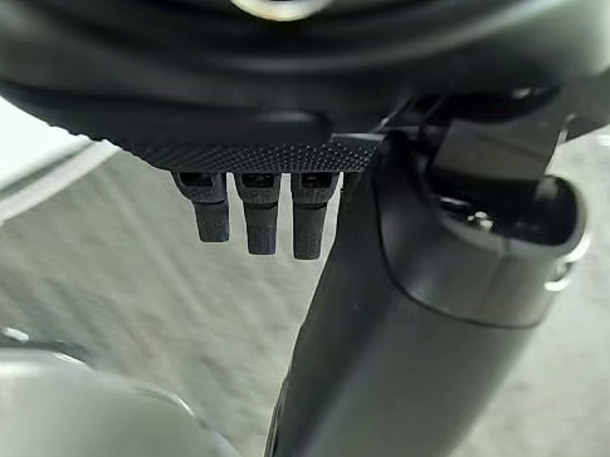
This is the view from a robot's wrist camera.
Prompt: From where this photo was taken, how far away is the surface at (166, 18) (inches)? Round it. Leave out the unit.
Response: 2

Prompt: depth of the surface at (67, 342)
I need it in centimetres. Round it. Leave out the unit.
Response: 49

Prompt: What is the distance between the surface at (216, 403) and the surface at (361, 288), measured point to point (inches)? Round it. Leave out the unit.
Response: 22

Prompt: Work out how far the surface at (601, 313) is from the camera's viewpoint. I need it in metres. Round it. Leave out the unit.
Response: 0.75

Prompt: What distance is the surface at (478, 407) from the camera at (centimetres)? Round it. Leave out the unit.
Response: 7

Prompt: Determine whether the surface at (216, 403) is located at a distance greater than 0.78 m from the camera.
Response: nope

